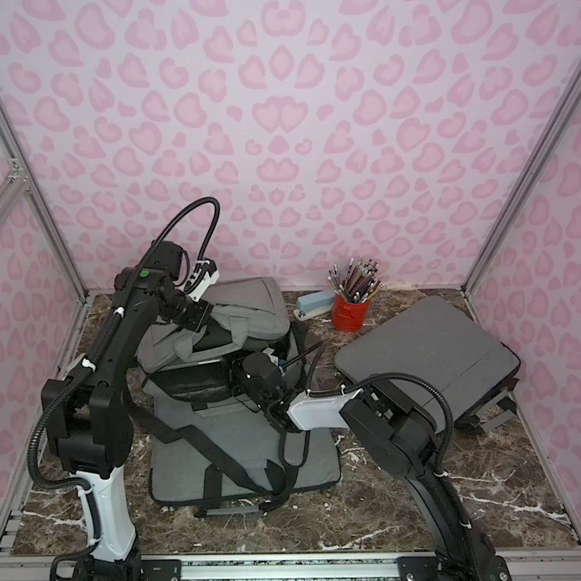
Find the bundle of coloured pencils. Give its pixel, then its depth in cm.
(361, 282), 104.5 cm
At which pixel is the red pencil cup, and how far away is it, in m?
(347, 316), 1.074 m
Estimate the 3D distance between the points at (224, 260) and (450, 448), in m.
0.757
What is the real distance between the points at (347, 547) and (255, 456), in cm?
24.5
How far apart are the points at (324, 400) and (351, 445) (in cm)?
29.3
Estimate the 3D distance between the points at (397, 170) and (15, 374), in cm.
103.4
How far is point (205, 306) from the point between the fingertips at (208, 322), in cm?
11.0
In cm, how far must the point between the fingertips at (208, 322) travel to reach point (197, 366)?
13.4
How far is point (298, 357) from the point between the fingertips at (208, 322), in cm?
22.3
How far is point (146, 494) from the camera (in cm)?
85.5
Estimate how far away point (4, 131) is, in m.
0.871
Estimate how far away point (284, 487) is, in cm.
80.6
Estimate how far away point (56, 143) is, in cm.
92.9
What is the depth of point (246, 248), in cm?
116.6
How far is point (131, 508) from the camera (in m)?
0.836
